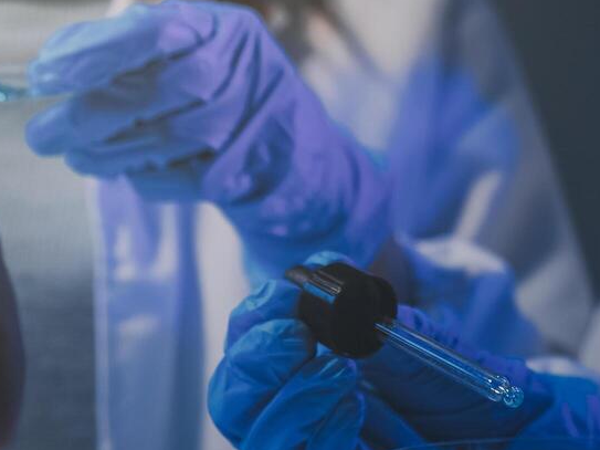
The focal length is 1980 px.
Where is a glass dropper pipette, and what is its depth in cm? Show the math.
Pixel: (376, 324)
Edge pixels: (285, 274), (520, 403)
Size in the image = sqrt((520 - 285)^2 + (403 - 274)^2) = 268 px
True size: about 8.9 cm
Depth = focal length * true size / size in the image = 1980 * 8.9 / 268 = 65.8 cm
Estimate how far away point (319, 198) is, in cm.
81.4
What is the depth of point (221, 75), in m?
0.74
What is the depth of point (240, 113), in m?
0.76
